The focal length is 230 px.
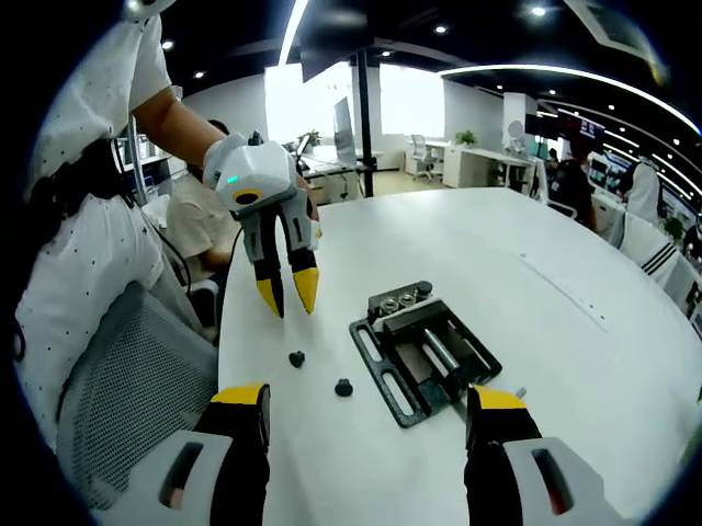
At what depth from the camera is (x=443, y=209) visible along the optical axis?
62.0cm

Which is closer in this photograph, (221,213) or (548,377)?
(548,377)

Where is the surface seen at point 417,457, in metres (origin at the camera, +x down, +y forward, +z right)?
(0.164, 0.159, 0.052)

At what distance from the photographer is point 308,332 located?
0.296 metres

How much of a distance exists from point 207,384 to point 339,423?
183mm

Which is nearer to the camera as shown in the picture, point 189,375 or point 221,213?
point 189,375

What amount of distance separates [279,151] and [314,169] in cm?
56.9

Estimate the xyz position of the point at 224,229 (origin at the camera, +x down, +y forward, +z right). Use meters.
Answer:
(-0.195, 0.836, -0.560)

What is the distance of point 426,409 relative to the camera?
191 millimetres

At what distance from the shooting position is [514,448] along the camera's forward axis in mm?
64

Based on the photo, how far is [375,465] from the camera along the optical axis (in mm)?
158

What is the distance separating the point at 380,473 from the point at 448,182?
12.002 ft

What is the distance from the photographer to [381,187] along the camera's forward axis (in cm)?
320.4

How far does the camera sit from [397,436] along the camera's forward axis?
180 mm

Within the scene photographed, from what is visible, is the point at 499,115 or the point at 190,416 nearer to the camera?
the point at 190,416

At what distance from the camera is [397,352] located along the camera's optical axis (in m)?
0.232

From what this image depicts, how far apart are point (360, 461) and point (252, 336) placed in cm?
21.4
